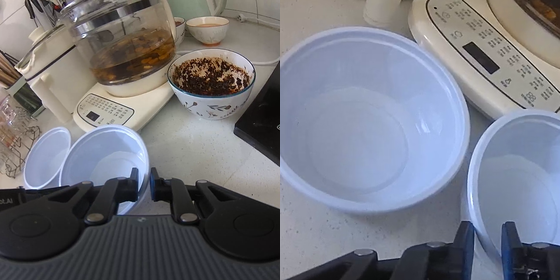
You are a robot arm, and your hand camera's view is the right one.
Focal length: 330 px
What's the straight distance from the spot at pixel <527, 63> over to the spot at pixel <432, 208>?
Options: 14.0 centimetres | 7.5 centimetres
14.0 centimetres
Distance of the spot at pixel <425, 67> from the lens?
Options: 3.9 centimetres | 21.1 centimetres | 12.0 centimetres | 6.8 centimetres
21.1 centimetres
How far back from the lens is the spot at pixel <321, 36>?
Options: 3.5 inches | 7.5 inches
7.5 inches
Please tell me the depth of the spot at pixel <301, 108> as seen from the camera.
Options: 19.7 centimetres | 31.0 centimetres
19.7 centimetres
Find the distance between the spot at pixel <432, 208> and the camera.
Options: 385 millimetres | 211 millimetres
211 millimetres
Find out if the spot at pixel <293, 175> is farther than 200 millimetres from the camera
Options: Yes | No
No
